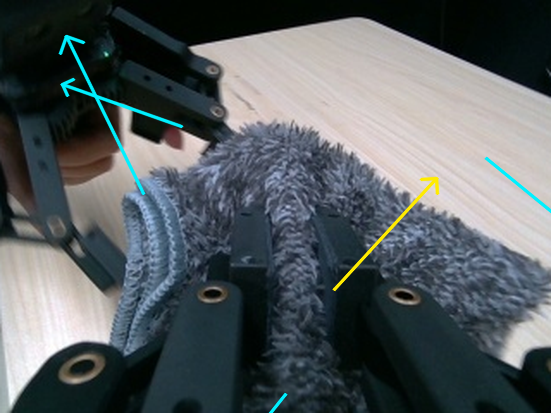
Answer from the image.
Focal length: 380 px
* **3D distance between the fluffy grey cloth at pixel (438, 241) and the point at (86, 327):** 205 millimetres
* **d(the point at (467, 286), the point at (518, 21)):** 1647 millimetres
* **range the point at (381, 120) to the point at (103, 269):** 354 millimetres
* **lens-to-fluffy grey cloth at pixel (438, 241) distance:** 97 millimetres
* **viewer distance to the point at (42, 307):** 223 millimetres
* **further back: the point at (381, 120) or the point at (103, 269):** The point at (381, 120)
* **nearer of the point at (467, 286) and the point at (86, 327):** The point at (467, 286)
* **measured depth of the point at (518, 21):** 1366 millimetres
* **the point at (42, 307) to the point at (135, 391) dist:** 206 millimetres
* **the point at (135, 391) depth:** 60 millimetres
